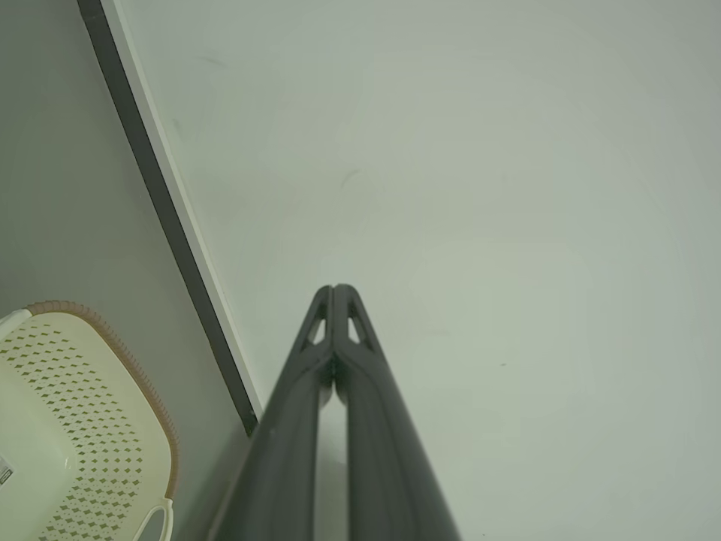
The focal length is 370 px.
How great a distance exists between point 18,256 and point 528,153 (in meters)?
0.676

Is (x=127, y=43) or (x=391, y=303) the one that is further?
(x=391, y=303)

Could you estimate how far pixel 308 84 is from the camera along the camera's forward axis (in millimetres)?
504

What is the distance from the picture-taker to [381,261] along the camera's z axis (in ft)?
2.087

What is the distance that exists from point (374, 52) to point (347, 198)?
20.0 cm

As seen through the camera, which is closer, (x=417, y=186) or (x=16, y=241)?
(x=16, y=241)

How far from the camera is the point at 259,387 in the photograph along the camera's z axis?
0.796 metres

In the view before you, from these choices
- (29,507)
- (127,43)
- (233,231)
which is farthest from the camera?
(233,231)

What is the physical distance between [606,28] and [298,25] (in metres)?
0.375

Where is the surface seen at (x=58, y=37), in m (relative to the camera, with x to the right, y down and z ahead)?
(-0.410, -0.319, 0.458)

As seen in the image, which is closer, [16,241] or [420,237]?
[16,241]

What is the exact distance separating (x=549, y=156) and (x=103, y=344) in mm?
599

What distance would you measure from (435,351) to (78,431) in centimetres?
57.3

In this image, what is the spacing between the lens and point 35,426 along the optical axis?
15.25 inches

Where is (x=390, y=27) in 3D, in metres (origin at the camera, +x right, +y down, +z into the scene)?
(0.038, -0.305, 0.470)

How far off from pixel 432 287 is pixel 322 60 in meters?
0.395

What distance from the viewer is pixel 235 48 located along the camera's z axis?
483mm

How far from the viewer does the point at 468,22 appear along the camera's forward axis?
0.468 m

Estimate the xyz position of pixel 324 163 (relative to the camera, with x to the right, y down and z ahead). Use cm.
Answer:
(-5.5, -16.1, 55.7)

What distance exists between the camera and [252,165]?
0.561 metres

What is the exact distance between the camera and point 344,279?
649mm

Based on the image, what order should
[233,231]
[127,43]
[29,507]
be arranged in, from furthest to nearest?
[233,231]
[127,43]
[29,507]

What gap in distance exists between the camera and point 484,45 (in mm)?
480
